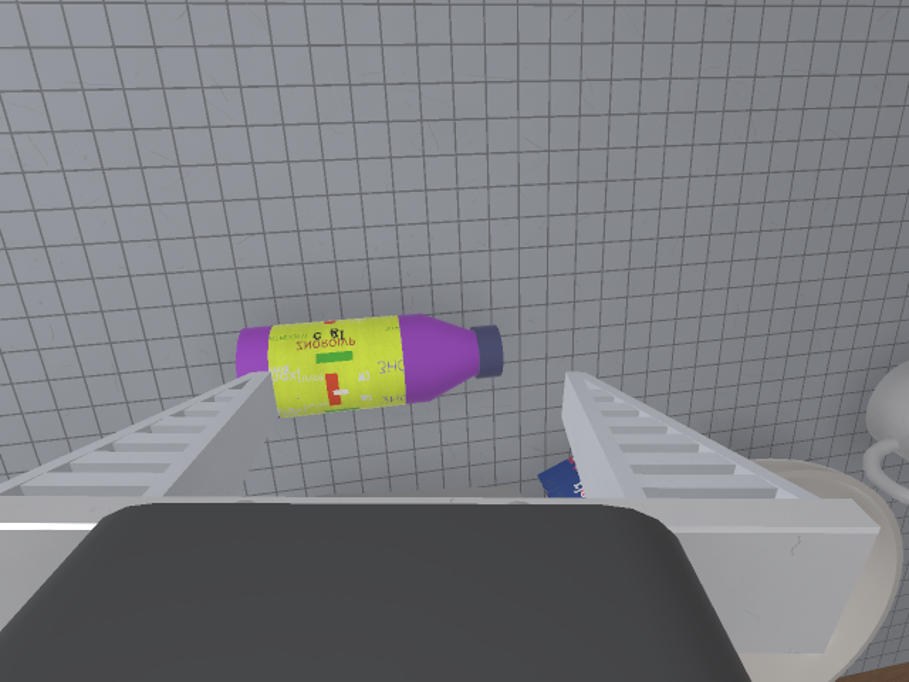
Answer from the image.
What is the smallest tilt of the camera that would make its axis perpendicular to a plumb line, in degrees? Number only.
70
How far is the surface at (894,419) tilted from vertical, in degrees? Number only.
6
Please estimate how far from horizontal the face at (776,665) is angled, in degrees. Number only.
61
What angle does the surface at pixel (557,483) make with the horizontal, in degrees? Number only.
90
